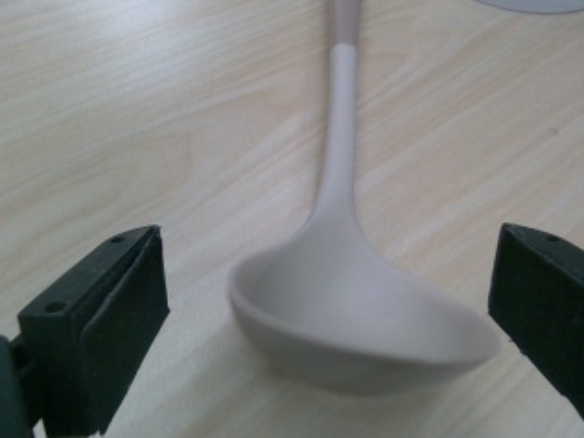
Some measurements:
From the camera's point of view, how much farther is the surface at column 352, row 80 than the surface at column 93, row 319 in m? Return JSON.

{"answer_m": 0.156}

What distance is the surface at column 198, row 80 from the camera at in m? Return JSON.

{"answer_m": 0.209}

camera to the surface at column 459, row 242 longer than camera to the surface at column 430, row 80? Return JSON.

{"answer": false}

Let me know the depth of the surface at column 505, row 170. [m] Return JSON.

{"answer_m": 0.209}

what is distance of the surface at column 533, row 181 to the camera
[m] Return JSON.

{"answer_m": 0.209}

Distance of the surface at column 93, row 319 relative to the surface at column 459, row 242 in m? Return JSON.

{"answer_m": 0.165}

